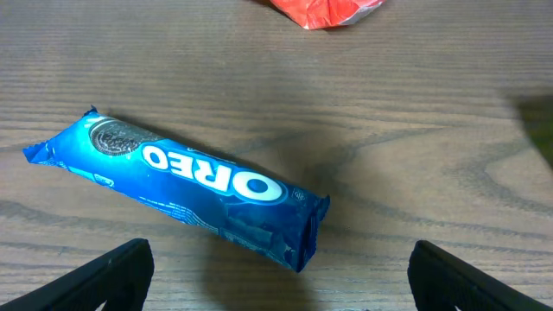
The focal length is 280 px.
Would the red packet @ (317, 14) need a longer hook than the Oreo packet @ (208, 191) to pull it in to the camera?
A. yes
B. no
A
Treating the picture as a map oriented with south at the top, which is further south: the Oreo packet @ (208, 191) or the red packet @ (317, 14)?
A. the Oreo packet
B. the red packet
B
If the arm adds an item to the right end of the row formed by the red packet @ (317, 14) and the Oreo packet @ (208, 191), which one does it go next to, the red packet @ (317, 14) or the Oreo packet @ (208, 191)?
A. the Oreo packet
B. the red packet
B
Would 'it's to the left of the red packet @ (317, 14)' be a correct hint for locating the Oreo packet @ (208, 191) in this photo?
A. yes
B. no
A
